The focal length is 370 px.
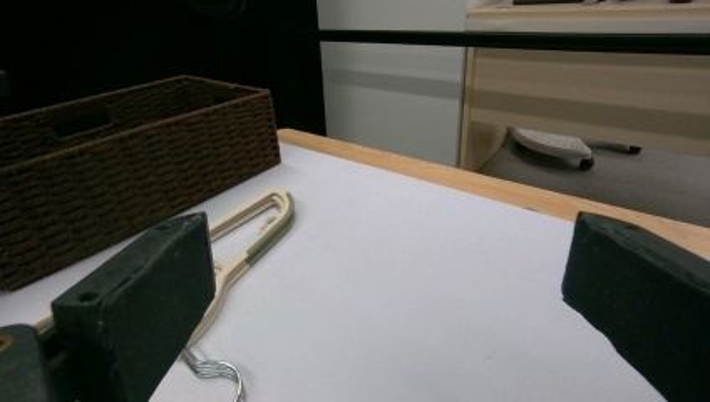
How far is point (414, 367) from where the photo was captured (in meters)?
0.272

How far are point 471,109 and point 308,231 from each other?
1275 millimetres

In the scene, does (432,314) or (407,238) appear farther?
(407,238)

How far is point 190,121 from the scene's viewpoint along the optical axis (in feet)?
1.517

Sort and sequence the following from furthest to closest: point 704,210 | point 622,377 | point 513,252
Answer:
point 704,210
point 513,252
point 622,377

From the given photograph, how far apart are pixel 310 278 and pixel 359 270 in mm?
49

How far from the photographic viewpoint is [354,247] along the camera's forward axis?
402mm

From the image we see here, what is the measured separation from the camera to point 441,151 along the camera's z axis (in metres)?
1.647

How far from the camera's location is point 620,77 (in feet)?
3.815

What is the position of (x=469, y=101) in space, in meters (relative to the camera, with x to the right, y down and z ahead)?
(0.475, -0.409, 1.496)

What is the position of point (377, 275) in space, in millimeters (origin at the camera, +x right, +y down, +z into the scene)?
(23, 74, 361)

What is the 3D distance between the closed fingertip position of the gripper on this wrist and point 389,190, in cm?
39.4

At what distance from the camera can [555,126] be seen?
1346 millimetres

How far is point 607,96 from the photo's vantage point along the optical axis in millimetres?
1207

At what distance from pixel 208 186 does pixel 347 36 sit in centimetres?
100.6

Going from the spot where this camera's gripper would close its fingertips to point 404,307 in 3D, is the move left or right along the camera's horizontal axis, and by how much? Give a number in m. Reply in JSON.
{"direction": "right", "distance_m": 0.036}

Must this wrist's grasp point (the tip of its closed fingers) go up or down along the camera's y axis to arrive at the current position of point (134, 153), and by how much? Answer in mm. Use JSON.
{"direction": "up", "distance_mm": 62}

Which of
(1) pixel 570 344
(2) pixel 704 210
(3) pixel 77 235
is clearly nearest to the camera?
(1) pixel 570 344

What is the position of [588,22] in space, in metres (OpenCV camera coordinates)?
(0.700, -0.532, 1.078)

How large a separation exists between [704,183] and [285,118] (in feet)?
5.813

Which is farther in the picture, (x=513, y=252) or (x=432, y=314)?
(x=513, y=252)

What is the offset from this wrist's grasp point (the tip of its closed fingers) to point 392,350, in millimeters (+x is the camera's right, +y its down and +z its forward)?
(21, 112, 173)

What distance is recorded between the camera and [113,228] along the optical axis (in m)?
0.426

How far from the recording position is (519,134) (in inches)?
72.23

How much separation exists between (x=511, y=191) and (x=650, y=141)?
103.1 centimetres

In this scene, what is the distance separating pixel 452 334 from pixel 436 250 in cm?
10.7

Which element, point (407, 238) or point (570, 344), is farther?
point (407, 238)
